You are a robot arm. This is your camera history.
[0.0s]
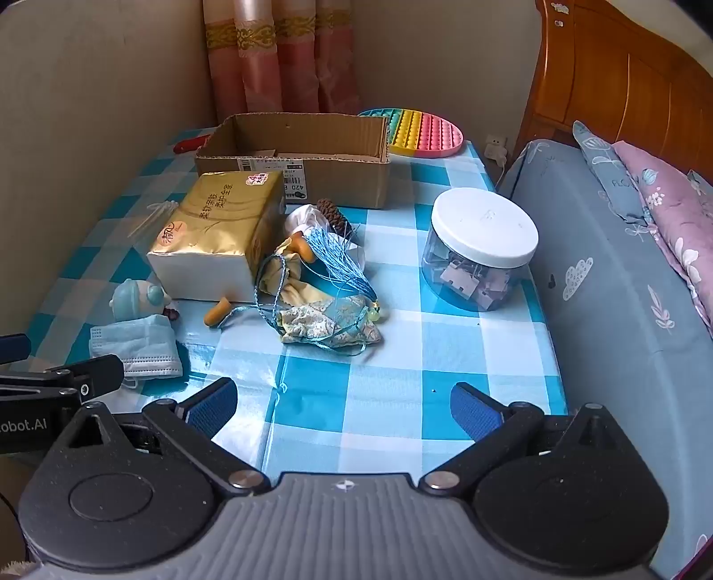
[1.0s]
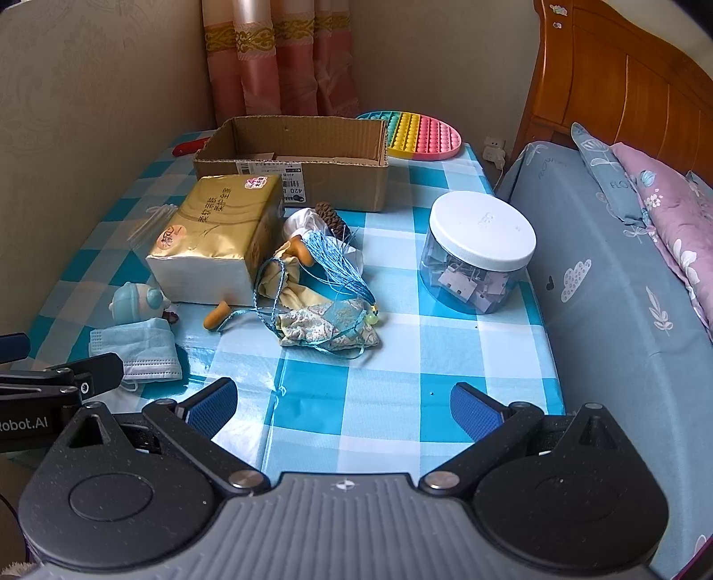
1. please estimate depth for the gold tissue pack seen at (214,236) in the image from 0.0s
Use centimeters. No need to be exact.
25
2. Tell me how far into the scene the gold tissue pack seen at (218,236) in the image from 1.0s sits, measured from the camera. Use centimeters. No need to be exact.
26
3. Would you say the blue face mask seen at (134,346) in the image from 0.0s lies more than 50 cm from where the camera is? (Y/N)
N
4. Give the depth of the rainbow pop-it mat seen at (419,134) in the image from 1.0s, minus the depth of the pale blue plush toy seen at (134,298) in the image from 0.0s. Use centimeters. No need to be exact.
28
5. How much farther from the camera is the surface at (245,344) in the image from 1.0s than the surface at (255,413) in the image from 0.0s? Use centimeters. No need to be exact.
4
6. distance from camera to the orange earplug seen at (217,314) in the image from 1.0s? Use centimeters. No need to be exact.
27
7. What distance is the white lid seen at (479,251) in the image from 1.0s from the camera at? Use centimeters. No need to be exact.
24
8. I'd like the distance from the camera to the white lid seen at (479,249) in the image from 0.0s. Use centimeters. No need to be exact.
24
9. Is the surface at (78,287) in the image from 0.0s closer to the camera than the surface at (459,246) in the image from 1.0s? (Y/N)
N
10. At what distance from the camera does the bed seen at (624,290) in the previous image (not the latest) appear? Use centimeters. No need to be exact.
48
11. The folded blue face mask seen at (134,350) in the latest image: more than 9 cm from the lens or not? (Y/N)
Y
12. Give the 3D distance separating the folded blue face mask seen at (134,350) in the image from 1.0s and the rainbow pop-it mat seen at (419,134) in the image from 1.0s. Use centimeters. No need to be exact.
54
